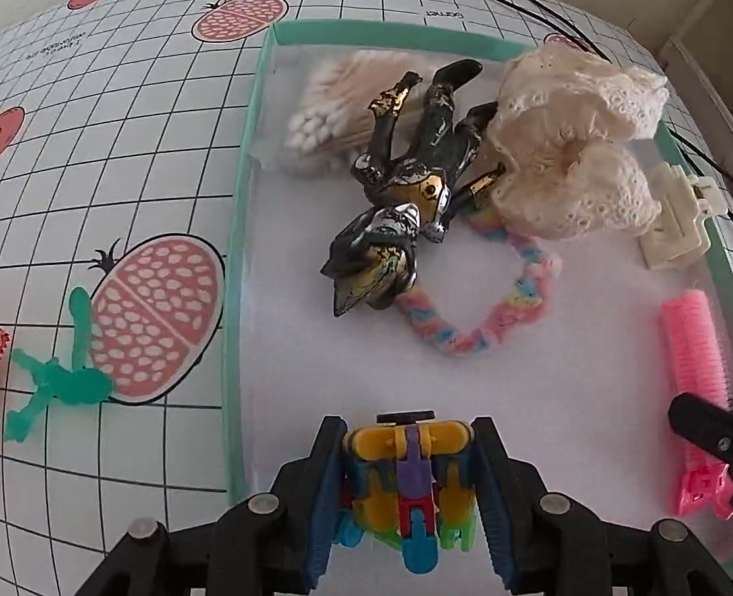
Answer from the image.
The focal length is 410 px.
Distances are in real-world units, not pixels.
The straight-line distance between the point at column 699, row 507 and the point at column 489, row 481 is 14.0 cm.
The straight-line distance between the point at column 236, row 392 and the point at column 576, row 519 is 9.6 cm.
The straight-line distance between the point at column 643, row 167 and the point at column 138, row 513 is 31.7 cm.
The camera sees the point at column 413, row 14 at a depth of 23.8 cm.
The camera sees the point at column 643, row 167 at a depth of 20.3 cm.
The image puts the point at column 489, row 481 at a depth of 8.5 cm.
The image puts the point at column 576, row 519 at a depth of 6.4 cm.
